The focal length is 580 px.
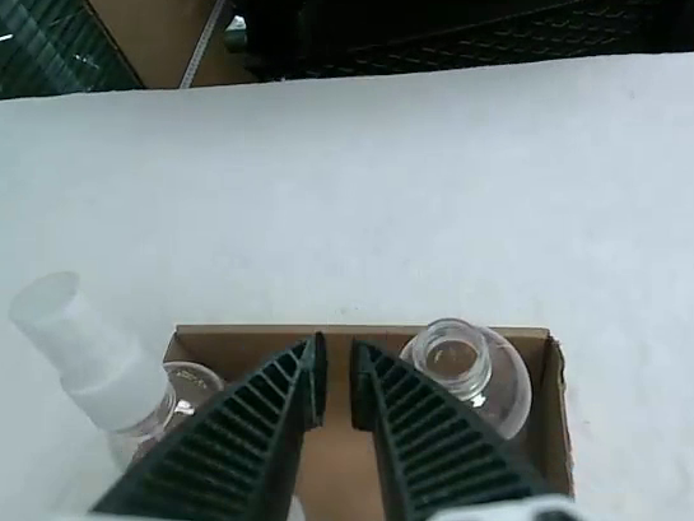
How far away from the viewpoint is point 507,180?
1.169 feet

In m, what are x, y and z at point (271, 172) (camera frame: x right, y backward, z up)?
(-0.052, -0.398, 0.060)

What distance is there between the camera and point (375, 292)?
0.330 metres

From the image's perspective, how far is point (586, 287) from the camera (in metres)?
0.309

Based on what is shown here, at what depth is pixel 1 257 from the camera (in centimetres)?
41.5

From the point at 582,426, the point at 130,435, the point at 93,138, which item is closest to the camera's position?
the point at 130,435

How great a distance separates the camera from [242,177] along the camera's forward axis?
40.1 cm

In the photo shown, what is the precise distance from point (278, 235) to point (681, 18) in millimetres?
412

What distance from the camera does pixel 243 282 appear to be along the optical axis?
353 millimetres

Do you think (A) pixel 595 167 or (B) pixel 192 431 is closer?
(B) pixel 192 431

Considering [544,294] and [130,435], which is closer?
[130,435]

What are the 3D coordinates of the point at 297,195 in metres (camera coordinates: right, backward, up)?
(-0.033, -0.383, 0.043)

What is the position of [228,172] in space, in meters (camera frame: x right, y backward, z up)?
(-0.083, -0.406, 0.061)

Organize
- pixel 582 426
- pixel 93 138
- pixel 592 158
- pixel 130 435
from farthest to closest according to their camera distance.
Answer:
1. pixel 93 138
2. pixel 592 158
3. pixel 582 426
4. pixel 130 435

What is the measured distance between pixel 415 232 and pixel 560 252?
0.274 feet

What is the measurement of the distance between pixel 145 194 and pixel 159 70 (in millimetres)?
589

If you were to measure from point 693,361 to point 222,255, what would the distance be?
267mm

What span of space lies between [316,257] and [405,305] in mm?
65

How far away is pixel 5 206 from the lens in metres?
0.438

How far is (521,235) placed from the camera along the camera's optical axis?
1.094 ft

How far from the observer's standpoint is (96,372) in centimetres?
15.5

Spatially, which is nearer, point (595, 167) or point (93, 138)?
point (595, 167)

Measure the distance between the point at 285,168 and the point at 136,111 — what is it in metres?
0.148
